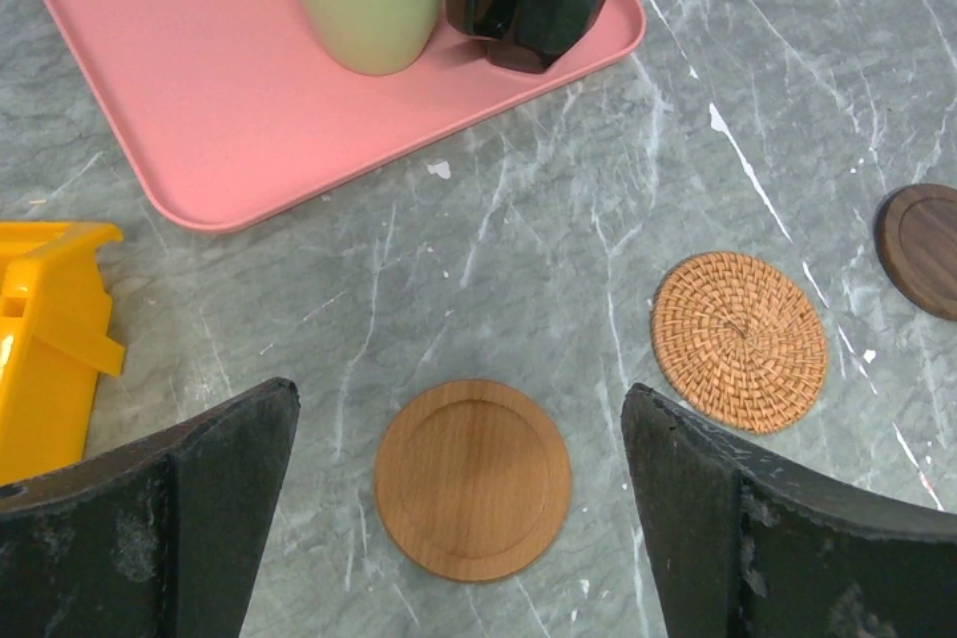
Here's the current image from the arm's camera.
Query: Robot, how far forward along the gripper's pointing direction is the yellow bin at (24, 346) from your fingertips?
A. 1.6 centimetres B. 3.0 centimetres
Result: B
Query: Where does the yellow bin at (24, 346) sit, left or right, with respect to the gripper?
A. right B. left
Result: B
